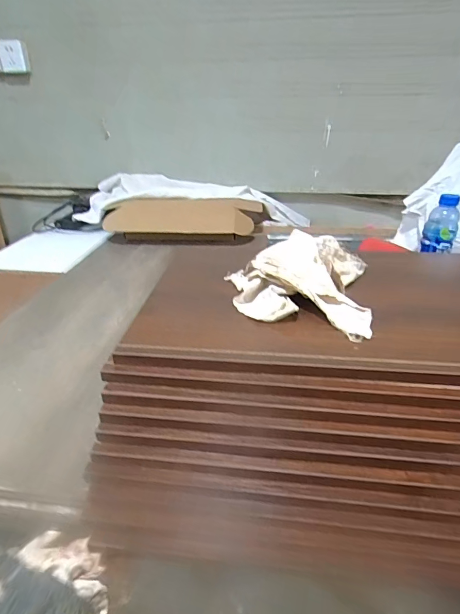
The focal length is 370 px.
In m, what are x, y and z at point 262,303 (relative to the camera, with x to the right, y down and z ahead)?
(0.043, -0.005, 0.494)

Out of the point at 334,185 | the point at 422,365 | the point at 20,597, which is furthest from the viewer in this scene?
the point at 334,185

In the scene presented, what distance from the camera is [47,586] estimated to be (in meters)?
0.307

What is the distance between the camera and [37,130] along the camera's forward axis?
1554 mm

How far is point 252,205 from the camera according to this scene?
132.7 centimetres

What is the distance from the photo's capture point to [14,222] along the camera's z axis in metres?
1.631

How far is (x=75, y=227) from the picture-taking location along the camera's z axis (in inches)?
52.85

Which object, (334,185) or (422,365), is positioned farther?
(334,185)

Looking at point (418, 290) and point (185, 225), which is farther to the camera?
point (185, 225)

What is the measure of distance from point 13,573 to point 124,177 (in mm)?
1283

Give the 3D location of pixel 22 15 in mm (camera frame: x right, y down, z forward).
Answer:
(-715, -1002, 1311)

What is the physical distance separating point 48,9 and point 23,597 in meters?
1.700

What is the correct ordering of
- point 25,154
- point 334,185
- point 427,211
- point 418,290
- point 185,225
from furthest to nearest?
point 25,154, point 334,185, point 185,225, point 427,211, point 418,290

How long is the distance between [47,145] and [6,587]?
5.604 ft

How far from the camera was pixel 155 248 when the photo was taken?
3.946 feet

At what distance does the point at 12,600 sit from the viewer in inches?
11.79

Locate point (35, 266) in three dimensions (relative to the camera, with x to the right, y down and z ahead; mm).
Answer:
(-693, -145, 1309)

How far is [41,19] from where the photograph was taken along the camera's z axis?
133.3 cm

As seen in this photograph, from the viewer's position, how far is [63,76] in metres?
1.449

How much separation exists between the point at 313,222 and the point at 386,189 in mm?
265

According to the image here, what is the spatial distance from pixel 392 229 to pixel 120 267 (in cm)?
97.0

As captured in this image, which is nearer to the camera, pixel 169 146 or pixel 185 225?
pixel 185 225

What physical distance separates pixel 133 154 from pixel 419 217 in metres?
1.269
